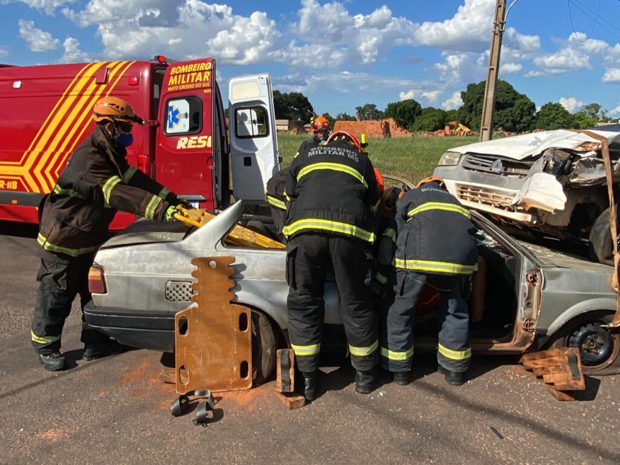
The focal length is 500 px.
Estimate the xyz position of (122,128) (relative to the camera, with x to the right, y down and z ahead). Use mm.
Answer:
(-1380, -765, 3711)

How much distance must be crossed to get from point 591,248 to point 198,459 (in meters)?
3.26

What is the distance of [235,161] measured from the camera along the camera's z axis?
8.09 m

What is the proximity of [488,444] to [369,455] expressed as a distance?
698 millimetres

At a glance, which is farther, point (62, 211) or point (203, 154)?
point (203, 154)

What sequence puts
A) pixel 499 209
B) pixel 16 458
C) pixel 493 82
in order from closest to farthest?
pixel 16 458 < pixel 499 209 < pixel 493 82

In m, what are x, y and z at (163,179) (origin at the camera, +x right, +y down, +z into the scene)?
(-2.11, -0.76, 7.23)

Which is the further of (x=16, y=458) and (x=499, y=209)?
(x=499, y=209)

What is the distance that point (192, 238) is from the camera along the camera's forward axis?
3322mm

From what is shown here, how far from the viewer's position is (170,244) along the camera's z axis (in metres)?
3.34

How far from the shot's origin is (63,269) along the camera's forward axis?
3678mm

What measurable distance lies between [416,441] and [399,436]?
10cm

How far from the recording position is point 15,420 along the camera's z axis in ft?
10.1

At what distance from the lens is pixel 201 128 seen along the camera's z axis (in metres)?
7.04

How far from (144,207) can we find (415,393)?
7.28ft

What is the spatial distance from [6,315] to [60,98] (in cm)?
363

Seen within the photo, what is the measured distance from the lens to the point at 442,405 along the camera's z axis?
10.7 ft

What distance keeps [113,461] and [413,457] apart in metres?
1.62

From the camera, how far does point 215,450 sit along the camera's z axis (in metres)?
2.79

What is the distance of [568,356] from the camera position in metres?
3.32

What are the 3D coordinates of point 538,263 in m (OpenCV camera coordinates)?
(1.56, 0.21, 3.43)

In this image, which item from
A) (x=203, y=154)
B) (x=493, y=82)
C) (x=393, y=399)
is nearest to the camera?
(x=393, y=399)

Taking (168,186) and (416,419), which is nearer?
(416,419)
